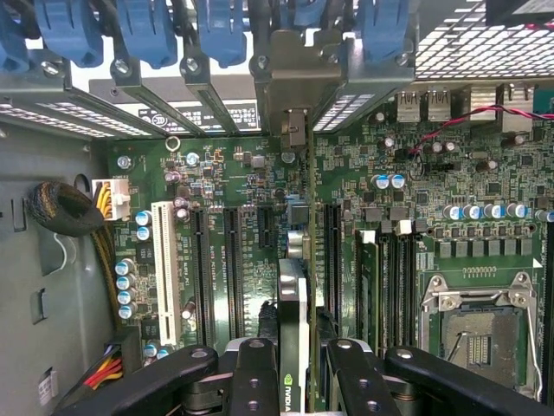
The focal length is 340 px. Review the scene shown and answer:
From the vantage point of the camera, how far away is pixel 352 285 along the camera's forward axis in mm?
215

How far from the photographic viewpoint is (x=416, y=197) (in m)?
0.21

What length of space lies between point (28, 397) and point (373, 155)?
0.21m

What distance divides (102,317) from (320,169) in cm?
16.0

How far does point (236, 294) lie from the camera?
21.5 cm

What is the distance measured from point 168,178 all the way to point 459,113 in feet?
0.57

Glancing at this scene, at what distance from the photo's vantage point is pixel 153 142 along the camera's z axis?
20.6 cm

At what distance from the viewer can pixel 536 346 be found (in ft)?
0.73

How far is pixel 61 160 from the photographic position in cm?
17.2

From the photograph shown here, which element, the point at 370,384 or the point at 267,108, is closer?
the point at 370,384

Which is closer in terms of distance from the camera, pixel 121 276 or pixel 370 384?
pixel 370 384

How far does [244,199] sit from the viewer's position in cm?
21.0

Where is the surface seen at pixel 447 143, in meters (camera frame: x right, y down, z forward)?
(0.101, -0.040, 0.199)

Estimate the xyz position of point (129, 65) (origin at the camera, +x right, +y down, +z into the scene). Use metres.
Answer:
(-0.042, -0.042, 0.097)

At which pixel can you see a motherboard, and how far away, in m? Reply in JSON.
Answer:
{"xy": [363, 217], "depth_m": 0.212}

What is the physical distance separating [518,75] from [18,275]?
0.25 m

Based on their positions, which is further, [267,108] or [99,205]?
[99,205]

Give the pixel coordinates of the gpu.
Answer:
[293,295]

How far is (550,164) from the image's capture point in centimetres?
21.3
